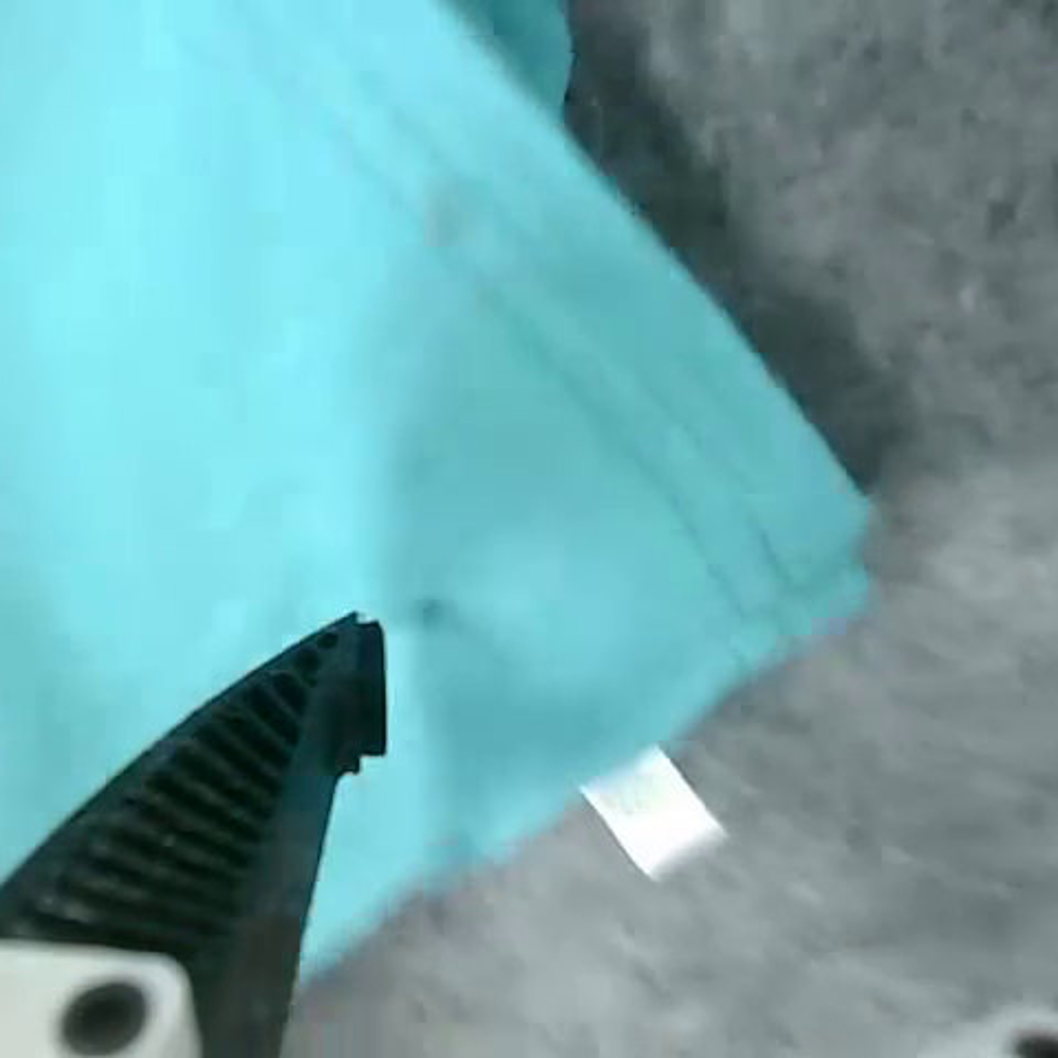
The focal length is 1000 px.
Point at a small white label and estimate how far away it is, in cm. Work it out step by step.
Position in the image: (655, 814)
Opposite edges: (617, 839), (690, 786)
Size in the image = sqrt((690 - 617)^2 + (839 - 786)^2) = 90 px
Real size: about 1.5 cm
Depth = focal length * real size / size in the image = 1000 * 1.5 / 90 = 16.7 cm
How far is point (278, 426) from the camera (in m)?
0.141
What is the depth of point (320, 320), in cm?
13.4
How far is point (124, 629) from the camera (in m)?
0.157
